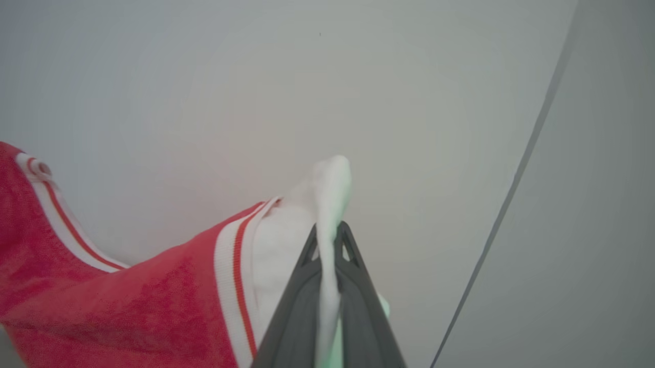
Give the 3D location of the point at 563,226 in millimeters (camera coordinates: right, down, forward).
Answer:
(253, 46, 259)

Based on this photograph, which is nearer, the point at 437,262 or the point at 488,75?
the point at 488,75

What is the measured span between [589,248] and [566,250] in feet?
0.078

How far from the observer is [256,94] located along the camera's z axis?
0.808ft

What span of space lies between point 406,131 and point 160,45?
10.18 inches

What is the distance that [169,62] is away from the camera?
0.250 meters

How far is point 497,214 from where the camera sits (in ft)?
0.855

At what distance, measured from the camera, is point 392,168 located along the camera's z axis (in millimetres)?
251

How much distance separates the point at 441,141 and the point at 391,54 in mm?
91

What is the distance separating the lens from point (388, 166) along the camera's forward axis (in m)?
0.251

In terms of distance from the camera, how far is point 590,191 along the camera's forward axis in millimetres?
244

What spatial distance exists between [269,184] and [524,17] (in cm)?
27.6

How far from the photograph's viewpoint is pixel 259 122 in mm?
255

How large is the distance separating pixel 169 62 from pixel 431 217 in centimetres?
31.3

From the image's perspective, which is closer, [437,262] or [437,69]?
[437,69]

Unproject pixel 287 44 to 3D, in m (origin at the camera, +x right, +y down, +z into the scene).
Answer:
(-0.036, -0.128, 0.231)

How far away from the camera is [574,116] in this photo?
227mm

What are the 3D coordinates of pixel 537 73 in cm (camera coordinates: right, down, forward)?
(18.3, -9.5, 21.1)

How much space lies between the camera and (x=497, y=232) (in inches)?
10.64

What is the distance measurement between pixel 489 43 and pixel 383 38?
3.55 inches
